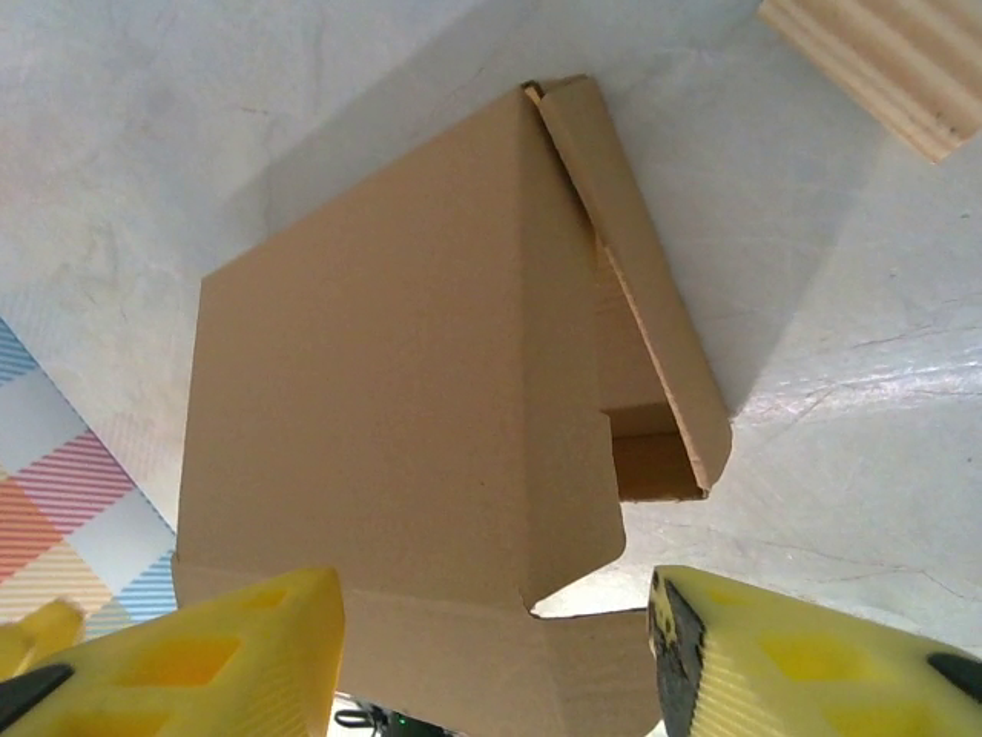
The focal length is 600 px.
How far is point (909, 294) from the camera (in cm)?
17.9
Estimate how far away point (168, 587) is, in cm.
72.3
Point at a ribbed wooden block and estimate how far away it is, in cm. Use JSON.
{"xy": [881, 62], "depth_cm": 14.4}
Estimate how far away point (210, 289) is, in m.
0.293
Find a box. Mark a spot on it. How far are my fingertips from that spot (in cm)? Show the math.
Where the fingertips would meet: pixel (493, 598), depth ≈ 9.3 cm
Box: pixel (382, 398), depth ≈ 18.8 cm
Forward = object depth - fingertip depth = 18.8 - 9.3 = 9.5 cm
Right of the fingertips ≈ -3.3 cm
Down from the fingertips ≈ -2.6 cm
Straight-line distance = sqrt(forward^2 + right^2 + down^2) = sqrt(9.5^2 + (-3.3)^2 + (-2.6)^2) = 10.4 cm
